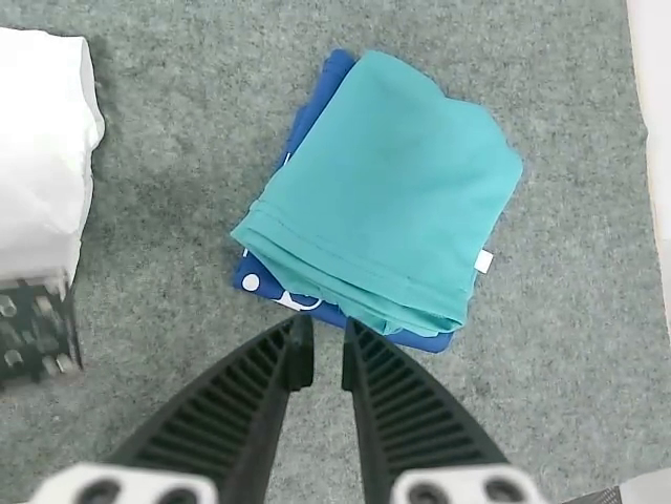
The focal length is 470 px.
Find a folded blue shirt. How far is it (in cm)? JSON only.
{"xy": [259, 277], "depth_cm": 28.9}
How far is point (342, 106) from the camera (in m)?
0.296
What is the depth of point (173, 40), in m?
0.296
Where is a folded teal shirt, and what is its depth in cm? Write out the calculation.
Pixel: (393, 210)
Endpoints: (329, 322), (429, 78)
Size in pixels = √((429 - 329)² + (322 - 78)²) = 264 px
Real size ≈ 17.1 cm
Depth = focal length · real size / size in pixels = 470 · 17.1 / 264 = 30.4 cm
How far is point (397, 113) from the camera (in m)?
0.304
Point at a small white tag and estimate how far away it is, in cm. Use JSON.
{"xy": [482, 261], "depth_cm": 30.9}
